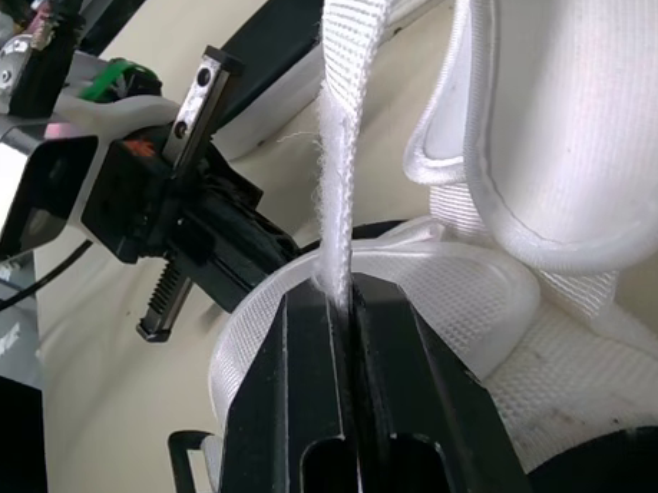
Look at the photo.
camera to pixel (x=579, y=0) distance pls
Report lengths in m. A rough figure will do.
0.09 m
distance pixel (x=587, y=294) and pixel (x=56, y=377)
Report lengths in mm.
308 mm
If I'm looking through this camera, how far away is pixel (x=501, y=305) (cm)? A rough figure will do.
10 cm
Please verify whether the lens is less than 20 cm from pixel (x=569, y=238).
yep
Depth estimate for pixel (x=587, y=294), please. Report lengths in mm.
104 mm
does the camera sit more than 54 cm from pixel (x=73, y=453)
nope
